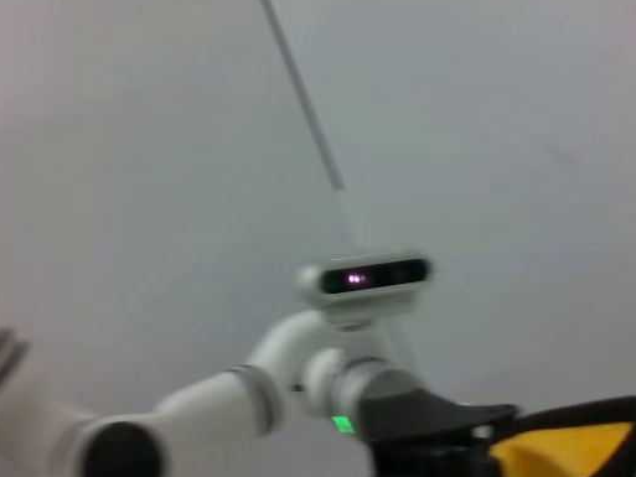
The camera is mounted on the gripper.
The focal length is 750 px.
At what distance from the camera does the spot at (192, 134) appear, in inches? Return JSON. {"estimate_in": 30.6}
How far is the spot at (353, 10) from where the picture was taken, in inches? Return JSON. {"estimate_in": 31.3}
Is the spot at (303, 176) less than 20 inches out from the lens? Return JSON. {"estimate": false}
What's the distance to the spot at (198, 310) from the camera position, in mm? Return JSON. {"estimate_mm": 769}
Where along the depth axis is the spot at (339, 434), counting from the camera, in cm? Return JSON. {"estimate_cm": 77.0}
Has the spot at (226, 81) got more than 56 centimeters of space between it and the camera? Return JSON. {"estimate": true}
